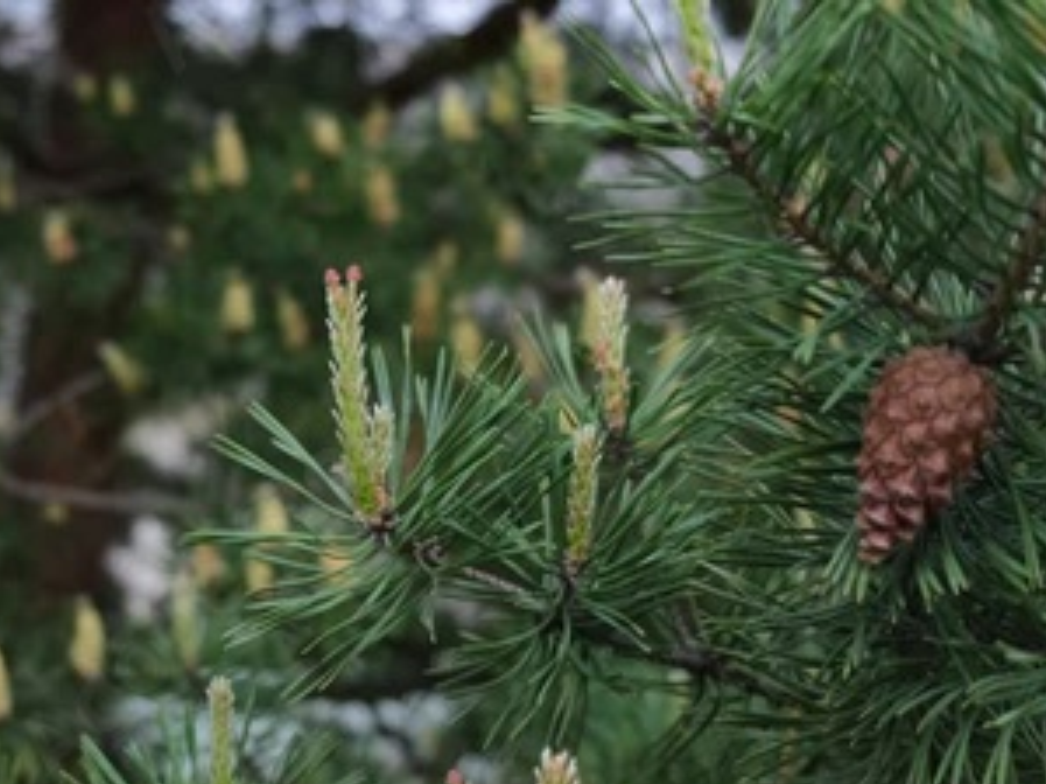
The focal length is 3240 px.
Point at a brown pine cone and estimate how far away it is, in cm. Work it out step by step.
Location: (918, 442)
Opposite edges: (872, 561), (956, 351)
Apparent size = sqrt((956 - 872)^2 + (561 - 351)^2) = 226 px
Physical size: about 4.8 cm
Distance from the camera = focal length * physical size / apparent size = 3240 * 4.8 / 226 = 68.8 cm
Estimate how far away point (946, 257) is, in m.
0.697
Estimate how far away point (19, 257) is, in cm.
144.4
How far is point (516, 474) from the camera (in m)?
0.744
